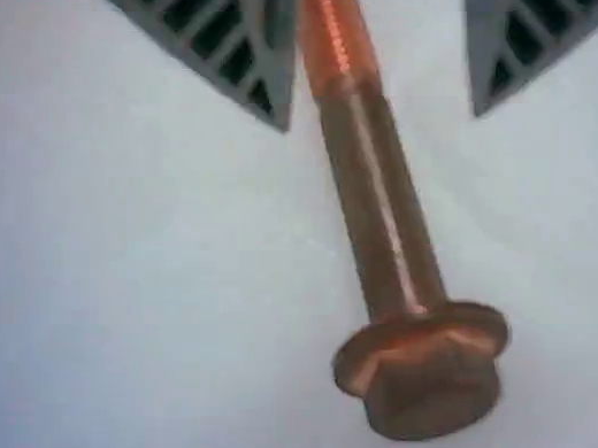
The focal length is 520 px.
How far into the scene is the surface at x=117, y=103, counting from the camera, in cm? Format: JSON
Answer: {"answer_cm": 14.6}
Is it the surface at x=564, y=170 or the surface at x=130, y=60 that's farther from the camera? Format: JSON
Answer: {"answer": "surface at x=564, y=170"}
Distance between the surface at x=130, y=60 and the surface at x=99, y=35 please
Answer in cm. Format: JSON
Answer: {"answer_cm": 1.0}
